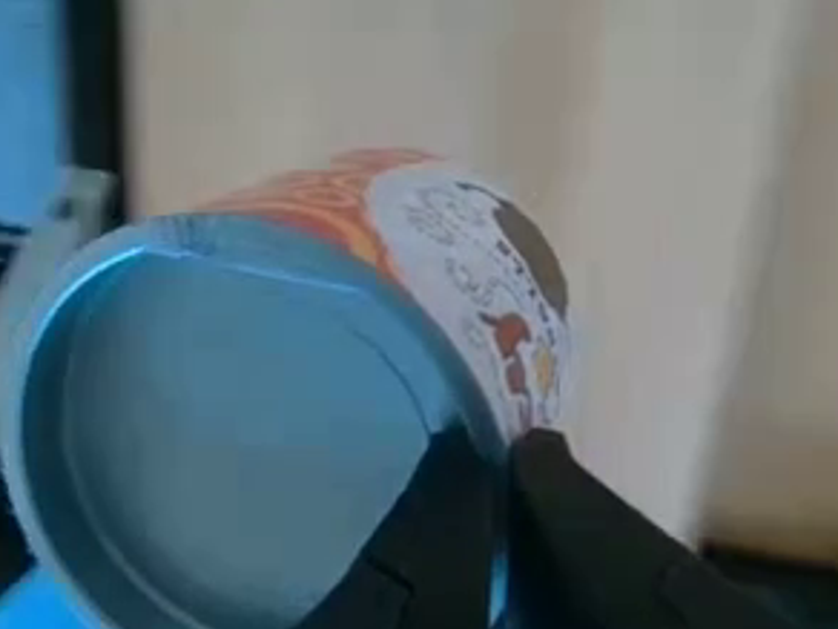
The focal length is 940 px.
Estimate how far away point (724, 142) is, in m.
0.263
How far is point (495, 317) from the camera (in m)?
0.114
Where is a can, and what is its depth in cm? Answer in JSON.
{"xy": [291, 328], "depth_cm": 11.8}
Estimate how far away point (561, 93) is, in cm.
27.2
